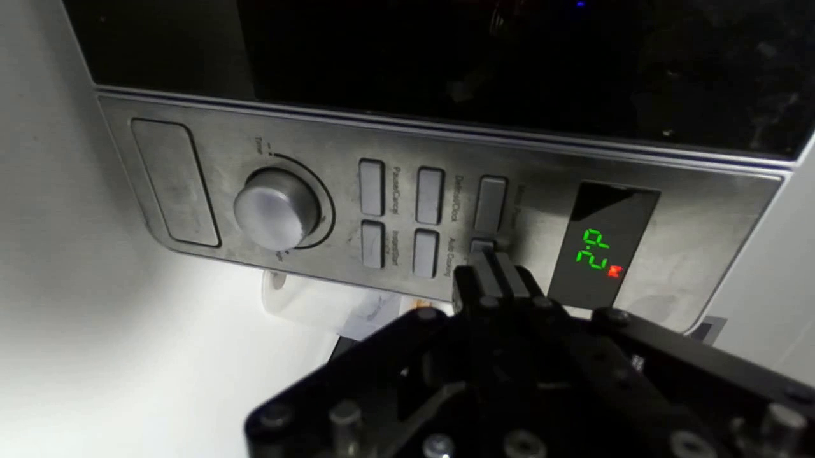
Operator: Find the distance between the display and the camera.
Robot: 15.9 centimeters.
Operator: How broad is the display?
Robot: 2.4 centimeters.
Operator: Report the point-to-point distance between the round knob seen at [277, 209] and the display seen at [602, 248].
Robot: 11.7 centimeters.
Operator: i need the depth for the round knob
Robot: 17.4 centimeters.
